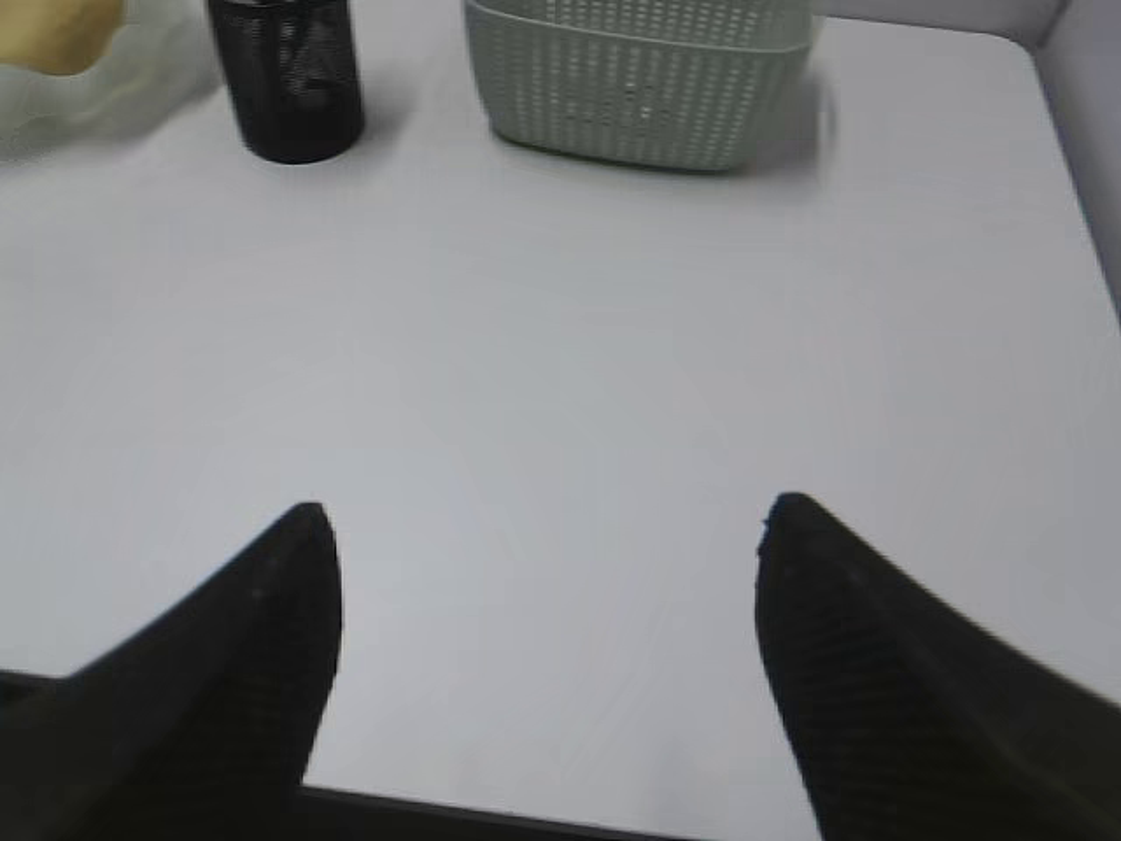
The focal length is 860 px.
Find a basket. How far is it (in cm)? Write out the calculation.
Position in the image: (652, 83)
Endpoints: (477, 85), (790, 85)
Apparent size = 790 − 477 = 313 px
Real size ≈ 17.6 cm
Depth = focal length × real size ÷ apparent size = 860 × 17.6 ÷ 313 = 48.4 cm
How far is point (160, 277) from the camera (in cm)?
45.0
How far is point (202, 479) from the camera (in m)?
0.380
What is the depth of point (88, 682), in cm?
7.6
